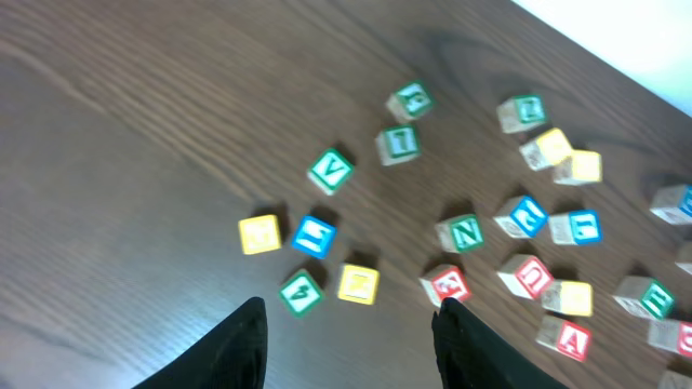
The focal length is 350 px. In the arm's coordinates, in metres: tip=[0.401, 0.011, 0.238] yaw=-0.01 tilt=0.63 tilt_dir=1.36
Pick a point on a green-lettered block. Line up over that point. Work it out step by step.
Green-lettered block: pixel (301, 295)
Where the gripper would land: (308, 269)
Gap right in the picture ~ -0.007 m
Gap up in the picture ~ -0.021 m
Picture right, in the arm's axes = (cos(yaw), sin(yaw)) = (cos(-0.01), sin(-0.01)) = (1.000, -0.010)
Picture up, in the arm's axes = (-sin(yaw), cos(yaw)) = (0.010, 1.000)
Move = gap right * picture right + gap up * picture up = -0.007 * (1.000, -0.010) + (-0.021) * (0.010, 1.000) = (-0.007, -0.021) m
Goal = tip + move = (0.401, 0.011) + (-0.007, -0.021) = (0.394, -0.010) m
Length of the move = sqrt((-0.007)**2 + (-0.021)**2) = 0.022 m
Lined up before moving (within 0.02 m)? 0.022 >= 0.02, so no
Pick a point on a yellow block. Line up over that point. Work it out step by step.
Yellow block: pixel (261, 237)
Where the gripper would land: (308, 269)
Gap right in the picture ~ -0.043 m
Gap up in the picture ~ 0.029 m
Picture right, in the arm's axes = (cos(yaw), sin(yaw)) = (cos(-0.01), sin(-0.01)) = (1.000, -0.010)
Picture up, in the arm's axes = (-sin(yaw), cos(yaw)) = (0.010, 1.000)
Move = gap right * picture right + gap up * picture up = -0.043 * (1.000, -0.010) + 0.029 * (0.010, 1.000) = (-0.043, 0.029) m
Goal = tip + move = (0.401, 0.011) + (-0.043, 0.029) = (0.358, 0.040) m
Length of the move = sqrt((-0.043)**2 + 0.029**2) = 0.052 m
Lined up before moving (within 0.02 m)? 0.052 >= 0.02, so no
